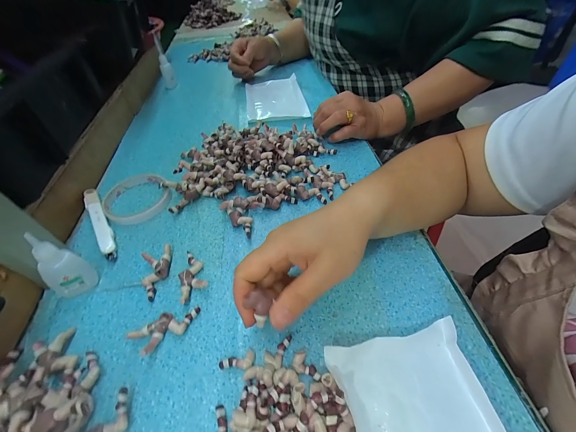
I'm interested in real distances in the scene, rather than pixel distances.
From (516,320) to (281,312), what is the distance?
0.22 metres

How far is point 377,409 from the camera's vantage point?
19.3cm

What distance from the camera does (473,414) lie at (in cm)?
18.9

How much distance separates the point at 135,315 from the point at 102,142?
0.980ft

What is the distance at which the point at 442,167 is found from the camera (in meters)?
0.27

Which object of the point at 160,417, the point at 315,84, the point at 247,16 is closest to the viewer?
the point at 160,417

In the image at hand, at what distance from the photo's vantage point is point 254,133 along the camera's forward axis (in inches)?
16.76

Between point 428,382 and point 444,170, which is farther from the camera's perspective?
point 444,170

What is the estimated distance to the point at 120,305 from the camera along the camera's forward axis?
256 mm

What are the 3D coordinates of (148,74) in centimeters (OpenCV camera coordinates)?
(-31.4, -31.9, 58.5)

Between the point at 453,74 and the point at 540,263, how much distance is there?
11.53 inches

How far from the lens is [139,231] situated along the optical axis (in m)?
0.32

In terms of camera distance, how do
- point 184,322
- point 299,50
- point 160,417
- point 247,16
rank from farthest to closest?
point 247,16 → point 299,50 → point 184,322 → point 160,417

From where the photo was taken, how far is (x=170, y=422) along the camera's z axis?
193 millimetres

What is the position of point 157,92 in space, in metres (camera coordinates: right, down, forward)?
(-0.303, -0.287, 0.606)

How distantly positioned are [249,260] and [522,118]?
28.3 centimetres

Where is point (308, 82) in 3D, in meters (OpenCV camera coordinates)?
(0.047, -0.303, 0.592)

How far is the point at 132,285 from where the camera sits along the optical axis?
268mm

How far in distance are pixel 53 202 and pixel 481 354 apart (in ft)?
1.52

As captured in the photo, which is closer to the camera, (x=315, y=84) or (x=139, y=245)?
(x=139, y=245)

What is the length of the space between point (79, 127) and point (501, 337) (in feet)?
1.87

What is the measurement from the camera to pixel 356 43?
1.539 feet

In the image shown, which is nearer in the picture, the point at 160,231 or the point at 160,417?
the point at 160,417
